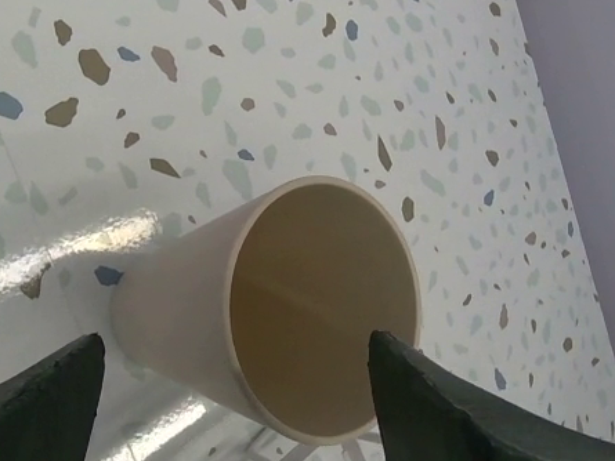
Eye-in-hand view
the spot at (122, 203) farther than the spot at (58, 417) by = 15.7 cm
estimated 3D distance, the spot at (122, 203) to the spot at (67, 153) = 3.5 cm
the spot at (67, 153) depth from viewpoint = 25.2 cm
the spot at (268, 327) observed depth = 24.7 cm
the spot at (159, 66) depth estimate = 29.1 cm
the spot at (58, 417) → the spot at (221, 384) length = 5.8 cm
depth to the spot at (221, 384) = 16.0 cm
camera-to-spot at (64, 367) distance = 11.3 cm
